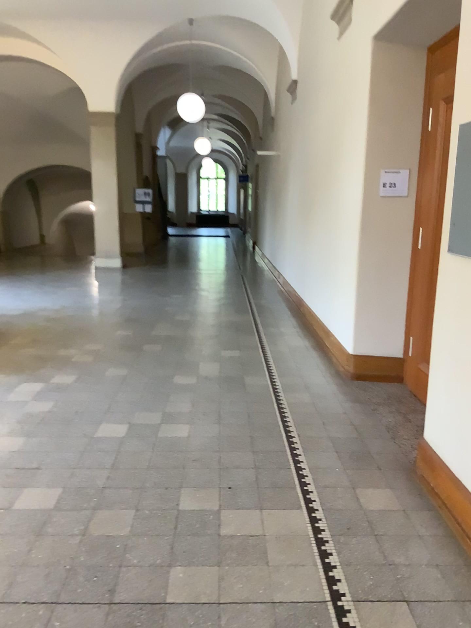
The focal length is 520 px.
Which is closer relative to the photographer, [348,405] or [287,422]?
[287,422]

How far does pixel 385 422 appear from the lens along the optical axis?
3518 mm

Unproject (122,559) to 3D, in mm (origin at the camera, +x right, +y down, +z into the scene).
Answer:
(-458, 1033, 2135)

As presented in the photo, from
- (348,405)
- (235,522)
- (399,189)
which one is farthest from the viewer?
(399,189)

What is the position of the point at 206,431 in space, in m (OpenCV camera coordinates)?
(-0.18, 0.80, 3.34)

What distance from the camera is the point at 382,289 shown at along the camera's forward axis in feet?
14.2

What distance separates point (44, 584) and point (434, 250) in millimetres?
3153

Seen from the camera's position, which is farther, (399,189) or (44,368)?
(44,368)

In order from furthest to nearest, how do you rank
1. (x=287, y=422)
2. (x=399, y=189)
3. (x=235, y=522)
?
(x=399, y=189) → (x=287, y=422) → (x=235, y=522)

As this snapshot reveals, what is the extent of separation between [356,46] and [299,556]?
3793mm

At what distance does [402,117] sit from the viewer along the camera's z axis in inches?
160

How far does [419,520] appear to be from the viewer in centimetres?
244

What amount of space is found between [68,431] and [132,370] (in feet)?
3.89

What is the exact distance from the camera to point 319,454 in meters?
3.07

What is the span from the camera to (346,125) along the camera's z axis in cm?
451

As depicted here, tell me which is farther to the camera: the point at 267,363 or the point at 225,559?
the point at 267,363

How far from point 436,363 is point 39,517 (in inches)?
81.3

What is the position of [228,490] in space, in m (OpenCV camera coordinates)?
(-0.03, 0.94, 2.67)

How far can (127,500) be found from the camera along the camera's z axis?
2553mm

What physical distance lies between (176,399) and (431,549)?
6.84ft

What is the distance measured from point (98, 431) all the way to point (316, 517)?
152 centimetres

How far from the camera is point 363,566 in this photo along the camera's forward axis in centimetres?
212

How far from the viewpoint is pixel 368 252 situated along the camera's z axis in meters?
4.28
